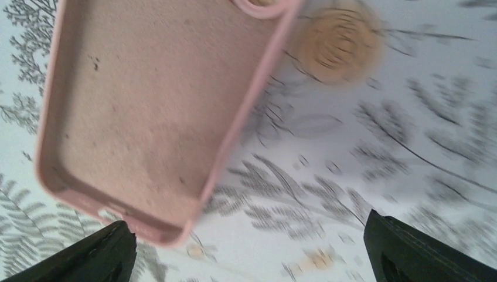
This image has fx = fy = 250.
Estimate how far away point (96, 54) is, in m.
0.105
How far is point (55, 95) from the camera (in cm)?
11.2
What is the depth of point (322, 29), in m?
0.095
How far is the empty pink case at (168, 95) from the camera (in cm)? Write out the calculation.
Physical span ≈ 8.8 cm
Opposite edges: (51, 43), (241, 128)
Span in the image = √((241 - 51)² + (128 - 43)²) = 208 px
Distance from the camera = focal length · physical span / span in the image = 250 · 8.8 / 208 = 10.6 cm
